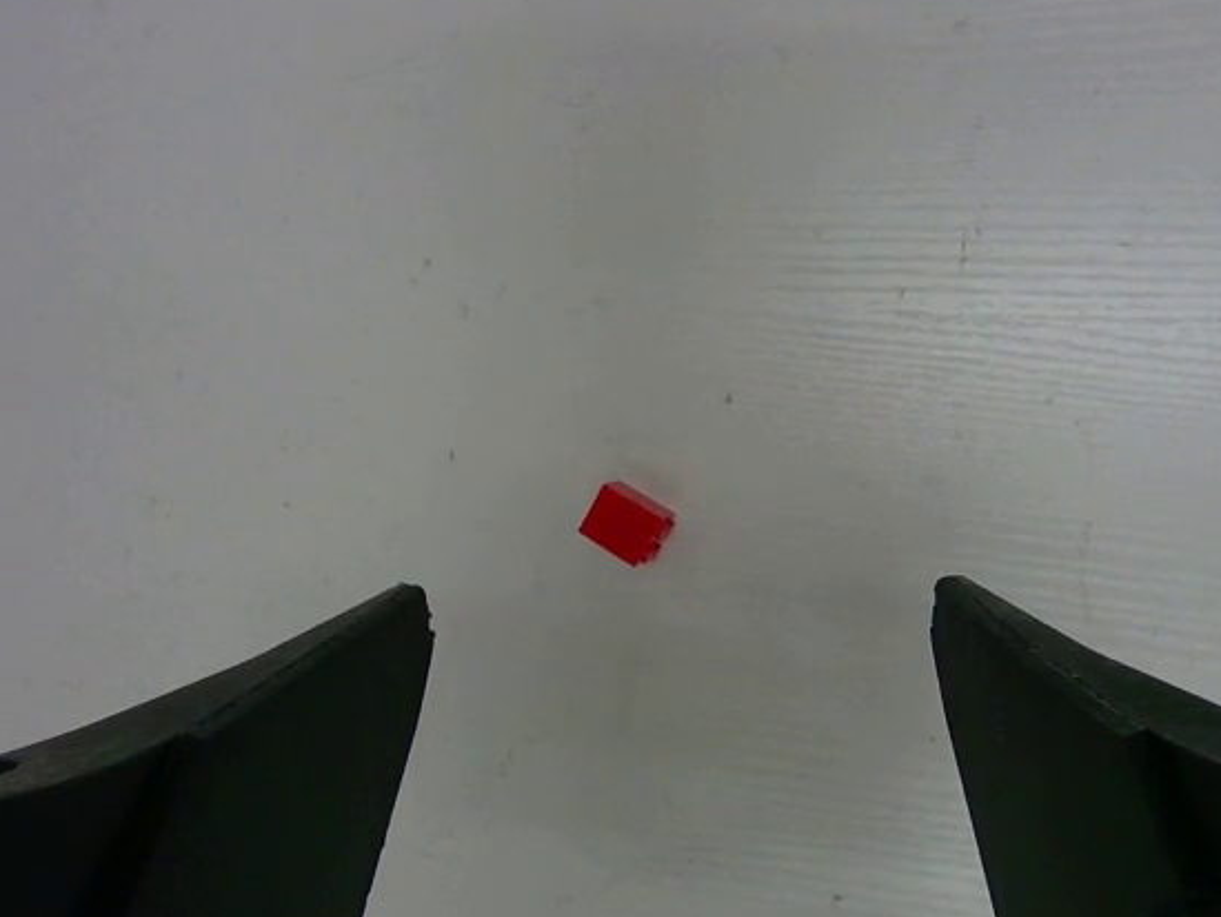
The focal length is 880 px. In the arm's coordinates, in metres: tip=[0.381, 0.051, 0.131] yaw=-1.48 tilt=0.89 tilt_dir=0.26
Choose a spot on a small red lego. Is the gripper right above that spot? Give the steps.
Small red lego: at (629, 525)
Where the gripper would land: (768, 555)
Error right in the image ~ -0.037 m
Error up in the image ~ 0.009 m
Image right, in the arm's axes = (cos(yaw), sin(yaw)) = (cos(-1.48), sin(-1.48)) = (0.091, -0.996)
Image up, in the arm's axes = (-sin(yaw), cos(yaw)) = (0.996, 0.091)
Move = error right * image right + error up * image up = -0.037 * (0.091, -0.996) + 0.009 * (0.996, 0.091) = (0.006, 0.038) m
Goal = tip + move = (0.381, 0.051) + (0.006, 0.038) = (0.387, 0.089) m
Distance to move = sqrt(0.006**2 + 0.038**2) = 0.038 m
Lined up (within 0.02 m)? 0.038 >= 0.02, so no
